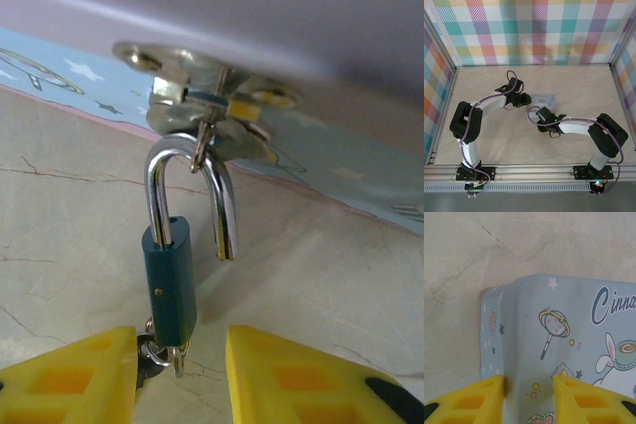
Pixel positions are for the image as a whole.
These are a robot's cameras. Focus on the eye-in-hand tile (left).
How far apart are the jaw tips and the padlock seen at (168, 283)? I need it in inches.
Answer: 0.9 inches.
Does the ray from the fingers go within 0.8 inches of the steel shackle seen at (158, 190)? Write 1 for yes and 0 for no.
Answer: 0
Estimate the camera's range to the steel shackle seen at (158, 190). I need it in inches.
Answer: 2.9 inches.
